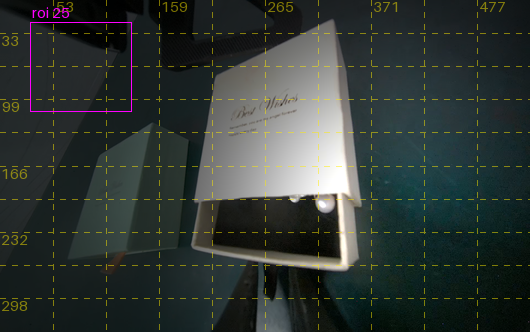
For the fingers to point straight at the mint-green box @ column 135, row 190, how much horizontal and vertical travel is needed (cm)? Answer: left 10.0 / up 0.9
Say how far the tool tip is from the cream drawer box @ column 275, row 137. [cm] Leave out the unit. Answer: 6.3
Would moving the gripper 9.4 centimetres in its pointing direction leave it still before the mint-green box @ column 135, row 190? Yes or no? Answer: no
